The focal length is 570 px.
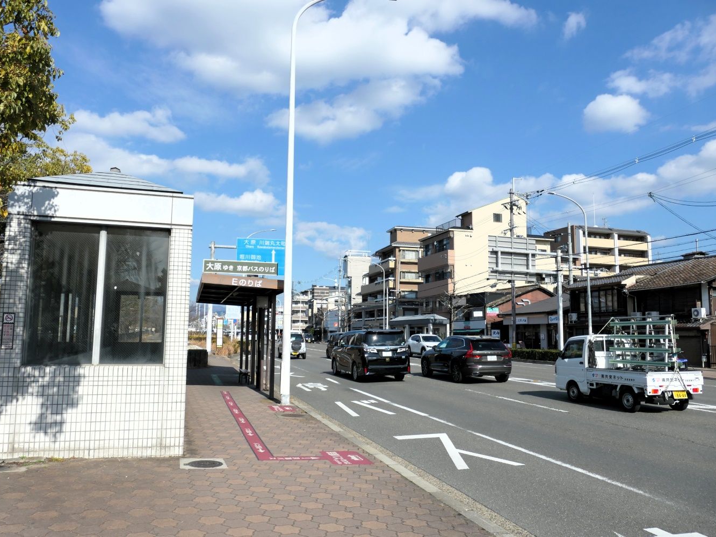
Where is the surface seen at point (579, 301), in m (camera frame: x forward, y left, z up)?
(47.74, -18.29, -2.72)

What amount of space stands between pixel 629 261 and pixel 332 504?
79.9 metres

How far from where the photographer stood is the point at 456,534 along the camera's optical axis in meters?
5.30

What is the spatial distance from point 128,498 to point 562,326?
34139 millimetres

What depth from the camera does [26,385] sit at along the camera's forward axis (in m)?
7.29

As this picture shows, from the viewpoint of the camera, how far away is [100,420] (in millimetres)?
7523

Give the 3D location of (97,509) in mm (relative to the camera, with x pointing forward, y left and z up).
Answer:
(5456, 2511, -2322)

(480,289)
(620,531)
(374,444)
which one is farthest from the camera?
(480,289)

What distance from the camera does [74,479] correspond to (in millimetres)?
6438

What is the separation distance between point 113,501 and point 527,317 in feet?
163

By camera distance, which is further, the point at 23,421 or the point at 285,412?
the point at 285,412

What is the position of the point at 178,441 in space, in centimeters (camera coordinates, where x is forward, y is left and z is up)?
(778, 247, -237)

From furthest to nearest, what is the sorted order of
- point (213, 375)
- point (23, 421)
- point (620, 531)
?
point (213, 375) > point (23, 421) > point (620, 531)

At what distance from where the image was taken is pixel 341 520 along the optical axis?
550 centimetres

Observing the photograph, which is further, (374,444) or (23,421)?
(374,444)

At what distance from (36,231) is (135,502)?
4120 mm

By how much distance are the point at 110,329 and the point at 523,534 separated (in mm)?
5746

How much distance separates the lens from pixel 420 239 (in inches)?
2910

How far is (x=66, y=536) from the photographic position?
477 centimetres

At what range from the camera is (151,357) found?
25.8 feet

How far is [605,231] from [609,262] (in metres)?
4.13

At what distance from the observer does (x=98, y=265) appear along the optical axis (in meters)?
7.84

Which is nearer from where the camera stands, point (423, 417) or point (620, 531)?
point (620, 531)
